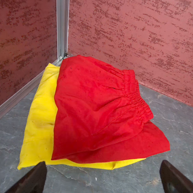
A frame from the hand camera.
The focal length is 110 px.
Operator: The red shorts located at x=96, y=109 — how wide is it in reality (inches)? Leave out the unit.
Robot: 9.5
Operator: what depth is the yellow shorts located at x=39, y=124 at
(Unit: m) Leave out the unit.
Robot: 0.257
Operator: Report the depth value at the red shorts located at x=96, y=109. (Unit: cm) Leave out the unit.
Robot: 28.6
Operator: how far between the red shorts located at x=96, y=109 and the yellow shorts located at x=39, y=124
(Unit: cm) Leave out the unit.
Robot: 13.2
